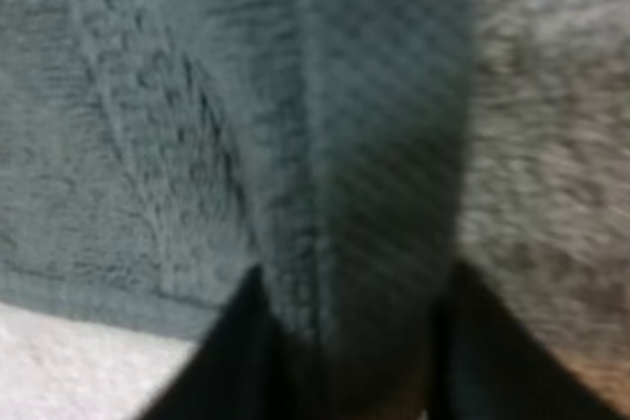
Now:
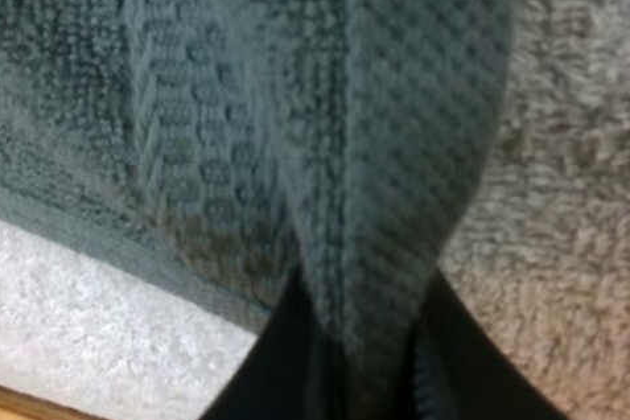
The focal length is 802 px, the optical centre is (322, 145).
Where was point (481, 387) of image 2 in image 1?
on the gripper
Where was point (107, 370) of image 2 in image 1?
out of view
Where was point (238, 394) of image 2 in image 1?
on the gripper
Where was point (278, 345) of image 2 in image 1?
on the gripper
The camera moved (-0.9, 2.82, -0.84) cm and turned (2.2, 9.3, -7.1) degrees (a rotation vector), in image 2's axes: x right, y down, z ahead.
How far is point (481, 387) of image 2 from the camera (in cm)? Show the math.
Same point in image 1: it moves with the camera, so can't triangulate
Estimated depth ≈ 7.5 cm
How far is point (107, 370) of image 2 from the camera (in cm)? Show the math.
Same point in image 1: out of view, so can't triangulate
Estimated depth ≈ 17.6 cm
